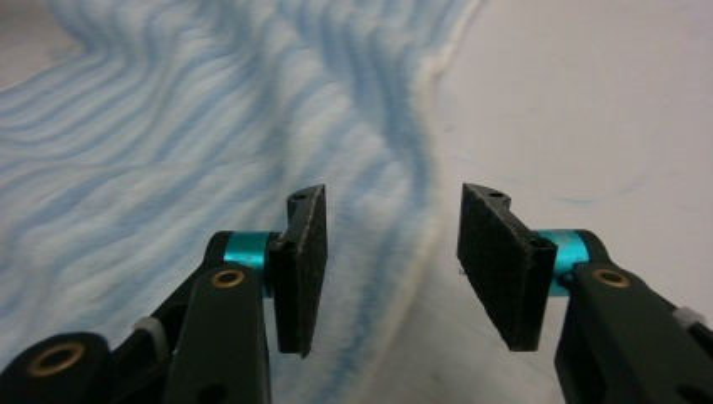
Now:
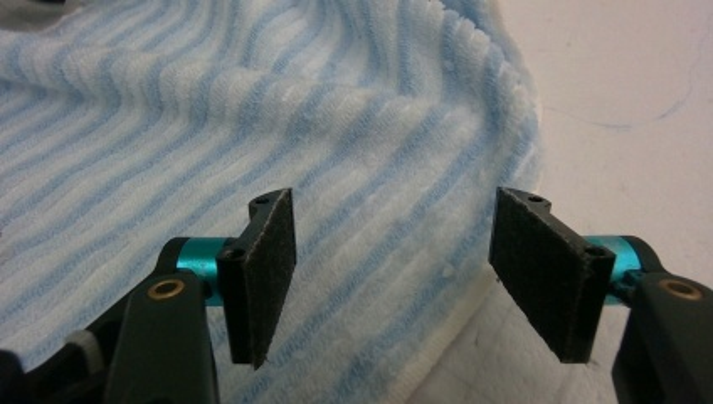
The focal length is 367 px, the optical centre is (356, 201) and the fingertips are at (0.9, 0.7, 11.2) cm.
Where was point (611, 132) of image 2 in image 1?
[574, 205]
